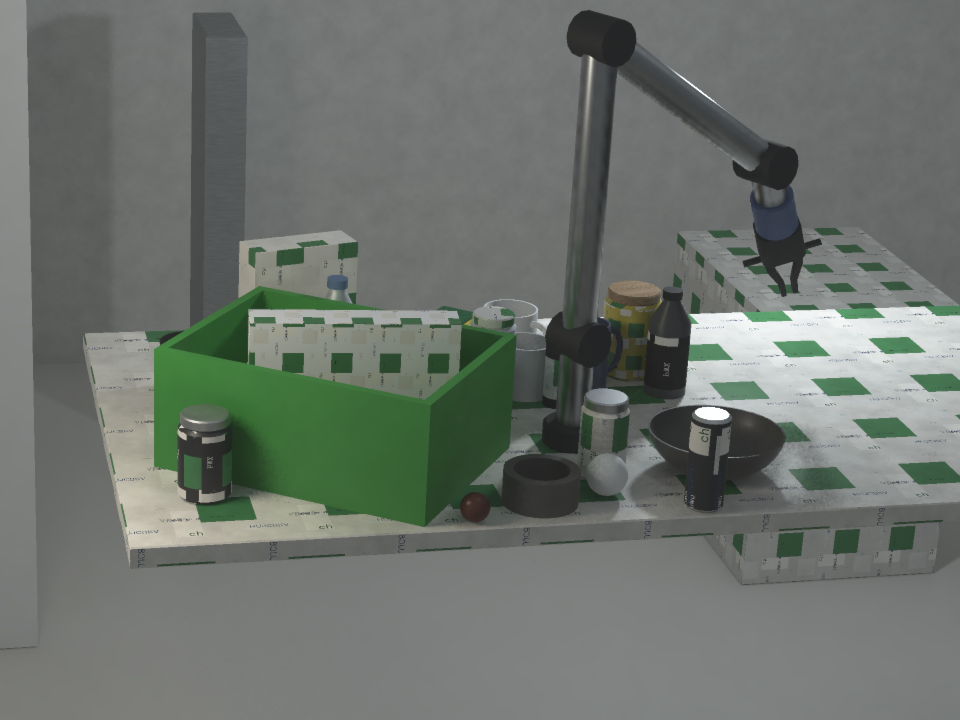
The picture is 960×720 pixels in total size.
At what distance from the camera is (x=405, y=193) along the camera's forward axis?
573.4 centimetres

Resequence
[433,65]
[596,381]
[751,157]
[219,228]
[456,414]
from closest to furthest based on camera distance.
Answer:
[456,414], [751,157], [596,381], [219,228], [433,65]

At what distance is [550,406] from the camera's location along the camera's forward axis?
10.766 feet

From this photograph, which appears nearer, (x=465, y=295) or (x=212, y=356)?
(x=212, y=356)

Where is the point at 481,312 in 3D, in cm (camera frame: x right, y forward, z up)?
(0.2, 322.0, 6.9)

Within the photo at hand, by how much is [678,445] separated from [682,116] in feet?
1.524

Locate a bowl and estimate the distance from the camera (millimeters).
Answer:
(745, 446), 3143 millimeters

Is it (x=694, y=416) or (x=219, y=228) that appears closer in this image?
(x=694, y=416)

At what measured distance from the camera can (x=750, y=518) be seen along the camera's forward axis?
2.969 metres

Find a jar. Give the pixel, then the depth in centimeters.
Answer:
[204, 454], 286.9 centimeters

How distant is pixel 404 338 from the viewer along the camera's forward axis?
3.007 meters

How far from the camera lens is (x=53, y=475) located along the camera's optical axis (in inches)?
198.12

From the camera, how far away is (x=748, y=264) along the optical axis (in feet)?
10.858

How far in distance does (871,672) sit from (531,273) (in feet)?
6.097

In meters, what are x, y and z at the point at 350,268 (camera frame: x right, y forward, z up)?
(-0.192, 3.295, 0.136)

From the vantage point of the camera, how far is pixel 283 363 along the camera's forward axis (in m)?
2.998

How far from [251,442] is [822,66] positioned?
3.296 metres

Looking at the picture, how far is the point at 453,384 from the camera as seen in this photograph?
288.4 cm

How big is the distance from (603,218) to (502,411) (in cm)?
30.1
